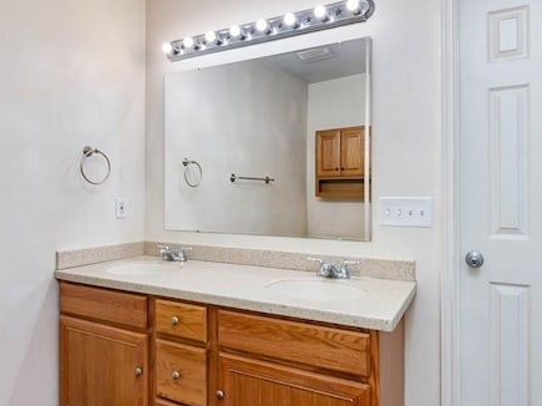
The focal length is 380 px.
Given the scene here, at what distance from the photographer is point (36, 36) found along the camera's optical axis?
1.71 m

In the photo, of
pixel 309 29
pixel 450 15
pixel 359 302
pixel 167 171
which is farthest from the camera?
pixel 167 171

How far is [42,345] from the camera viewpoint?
175 cm

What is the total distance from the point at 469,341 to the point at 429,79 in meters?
1.07

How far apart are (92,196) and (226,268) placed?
0.79 metres

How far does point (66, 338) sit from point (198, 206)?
885 mm

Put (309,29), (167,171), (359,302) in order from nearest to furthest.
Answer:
(359,302), (309,29), (167,171)

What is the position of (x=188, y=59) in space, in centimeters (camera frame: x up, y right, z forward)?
(80, -46, 213)

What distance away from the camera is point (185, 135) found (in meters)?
2.16

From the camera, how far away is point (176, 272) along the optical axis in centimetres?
180

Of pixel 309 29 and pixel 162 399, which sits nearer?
pixel 162 399

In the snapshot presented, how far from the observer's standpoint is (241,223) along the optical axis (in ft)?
6.49

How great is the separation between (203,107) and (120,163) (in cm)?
56

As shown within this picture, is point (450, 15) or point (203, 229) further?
point (203, 229)

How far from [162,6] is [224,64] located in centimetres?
57

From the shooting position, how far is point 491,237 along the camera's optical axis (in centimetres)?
150

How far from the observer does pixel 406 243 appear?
1.57 metres

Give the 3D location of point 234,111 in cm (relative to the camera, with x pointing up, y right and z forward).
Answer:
(48, -19, 202)

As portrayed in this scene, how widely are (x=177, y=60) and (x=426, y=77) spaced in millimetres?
1343

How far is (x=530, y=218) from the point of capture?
4.73 ft

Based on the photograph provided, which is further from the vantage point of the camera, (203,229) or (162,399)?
(203,229)

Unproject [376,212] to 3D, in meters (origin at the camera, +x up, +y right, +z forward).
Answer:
(-0.04, 0.45, 1.63)

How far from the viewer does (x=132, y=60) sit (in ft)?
7.18
